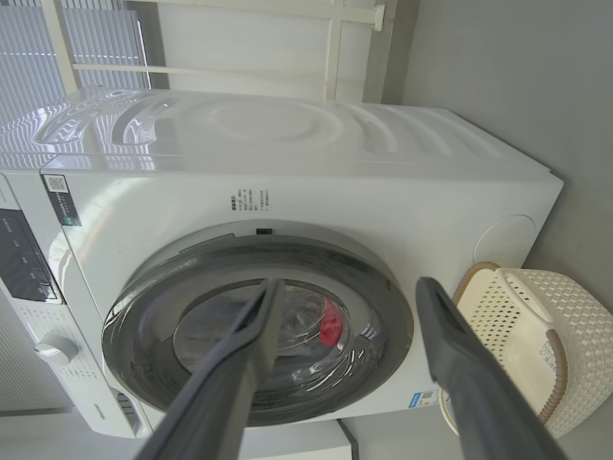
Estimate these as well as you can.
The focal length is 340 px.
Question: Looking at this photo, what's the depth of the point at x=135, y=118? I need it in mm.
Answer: 595

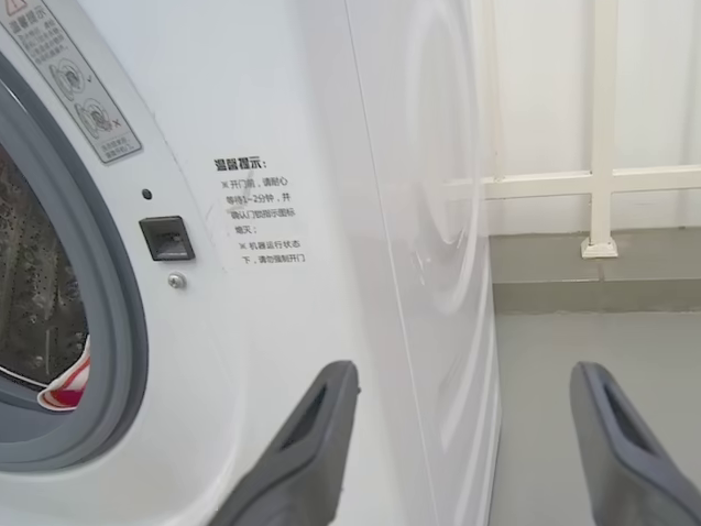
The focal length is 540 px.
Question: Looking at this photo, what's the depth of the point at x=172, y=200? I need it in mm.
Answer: 281

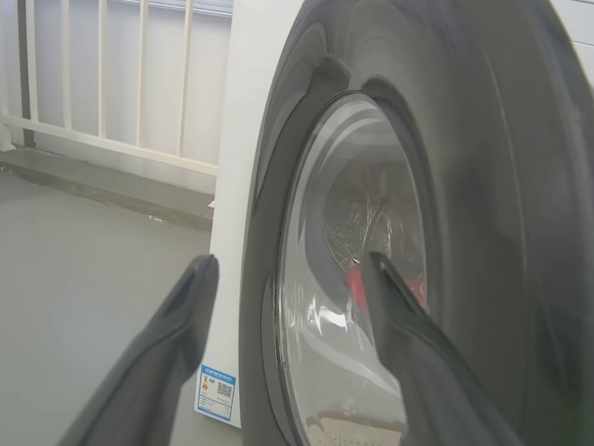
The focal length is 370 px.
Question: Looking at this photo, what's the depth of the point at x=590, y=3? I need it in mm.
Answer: 379

